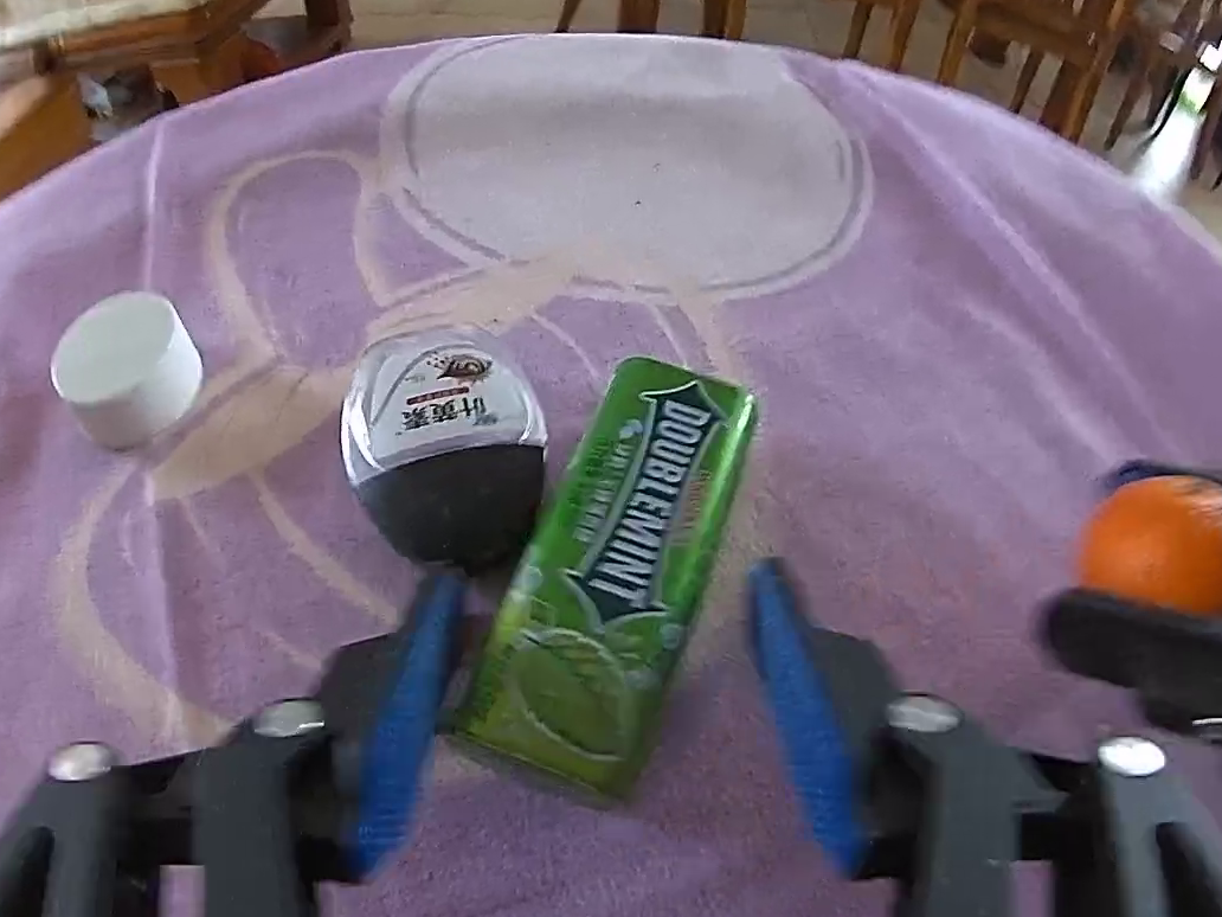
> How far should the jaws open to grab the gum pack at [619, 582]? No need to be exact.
1 in
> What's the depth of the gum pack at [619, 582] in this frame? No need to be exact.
4 in
